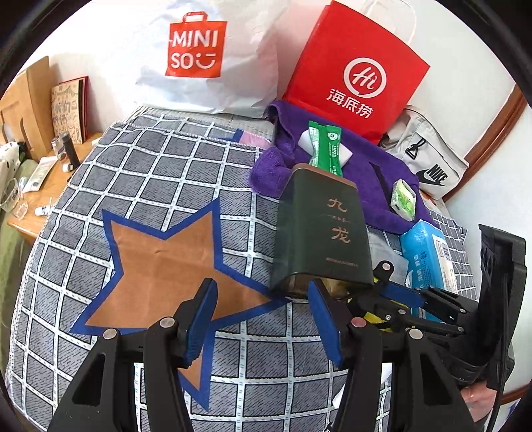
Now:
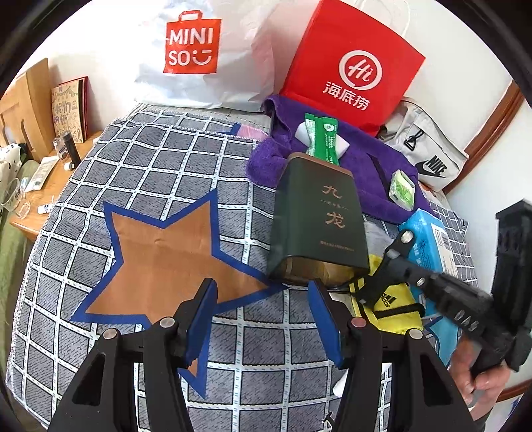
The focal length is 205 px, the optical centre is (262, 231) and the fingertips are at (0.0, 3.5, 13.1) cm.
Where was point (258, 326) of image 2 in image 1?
[261, 339]
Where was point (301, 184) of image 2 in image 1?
[306, 196]
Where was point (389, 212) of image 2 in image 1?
[391, 223]
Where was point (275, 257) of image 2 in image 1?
[278, 270]
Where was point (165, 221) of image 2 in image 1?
[166, 231]
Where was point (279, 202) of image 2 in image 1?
[282, 213]
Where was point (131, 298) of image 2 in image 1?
[131, 310]
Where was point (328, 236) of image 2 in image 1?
[333, 251]
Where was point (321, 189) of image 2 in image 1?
[326, 203]
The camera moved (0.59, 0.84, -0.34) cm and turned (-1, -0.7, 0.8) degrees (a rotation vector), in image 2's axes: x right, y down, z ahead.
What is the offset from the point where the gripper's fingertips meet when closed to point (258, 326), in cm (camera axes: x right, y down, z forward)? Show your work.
Same point in image 1: (261, 339)
Lens distortion: too large to triangulate
Depth ≈ 16.2 cm
Right of the camera ≈ -0.3 cm
Down from the camera ≈ 8.1 cm
From the fingertips = (right, down, depth) - fingertips = (-0.3, 8.1, 16.2) - (0.0, 3.5, 13.1) = (-0.3, 4.6, 3.1) cm
If I closed now, would that point be between the fingertips? no
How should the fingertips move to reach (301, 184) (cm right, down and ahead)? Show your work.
Same point in image 1: (306, 196)
Lens distortion: small
With the camera's turn undone = (306, 196) rotated by (1, 0.7, -0.8) degrees = (308, 192)
Disparity in y = 192 - 184 = 8 px, too small to triangulate
Depth ≈ 17.5 cm
Right of the camera = (x - centre x) × depth / focal length = (301 - 262) × 17.5 / 205 = 3.3 cm
Down from the camera = (y - centre y) × depth / focal length = (184 - 231) × 17.5 / 205 = -4.0 cm
From the fingertips = (right, down, depth) - fingertips = (3.3, -4.0, 17.5) - (0.0, 3.5, 13.1) = (3.3, -7.5, 4.4) cm
If I closed now, would that point be between the fingertips? no
